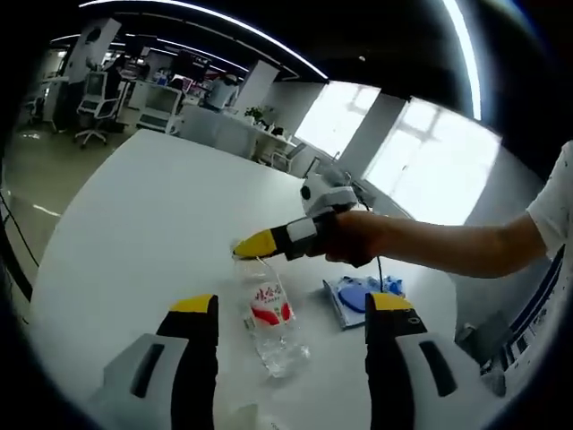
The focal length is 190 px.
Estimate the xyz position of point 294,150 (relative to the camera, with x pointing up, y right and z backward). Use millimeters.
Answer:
(1008, 42, -2958)

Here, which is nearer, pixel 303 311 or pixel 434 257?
pixel 434 257

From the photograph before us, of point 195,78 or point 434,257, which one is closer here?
point 434,257

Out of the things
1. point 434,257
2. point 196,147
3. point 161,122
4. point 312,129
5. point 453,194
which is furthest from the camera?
point 312,129

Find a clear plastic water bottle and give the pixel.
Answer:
[269,318]

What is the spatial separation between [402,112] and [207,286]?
345.9 centimetres

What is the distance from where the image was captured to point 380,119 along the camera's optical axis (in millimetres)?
2746

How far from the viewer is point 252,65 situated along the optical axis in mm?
4545

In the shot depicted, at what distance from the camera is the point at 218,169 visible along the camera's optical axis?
605 mm

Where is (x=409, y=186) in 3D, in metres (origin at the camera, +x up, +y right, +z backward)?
(0.375, 1.696, -2.309)

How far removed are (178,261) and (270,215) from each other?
312 millimetres

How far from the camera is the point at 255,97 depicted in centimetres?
493.8

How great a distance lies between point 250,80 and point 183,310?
6.127 meters

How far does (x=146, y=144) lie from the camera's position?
1.540 feet

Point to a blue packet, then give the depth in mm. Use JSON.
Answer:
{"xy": [357, 296], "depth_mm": 368}

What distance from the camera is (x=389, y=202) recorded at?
2.490 metres

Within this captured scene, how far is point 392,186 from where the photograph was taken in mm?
2516

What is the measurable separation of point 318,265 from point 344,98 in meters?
4.228

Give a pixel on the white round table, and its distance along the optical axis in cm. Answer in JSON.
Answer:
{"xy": [153, 225], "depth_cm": 25.7}

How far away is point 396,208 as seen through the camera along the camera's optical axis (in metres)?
2.394
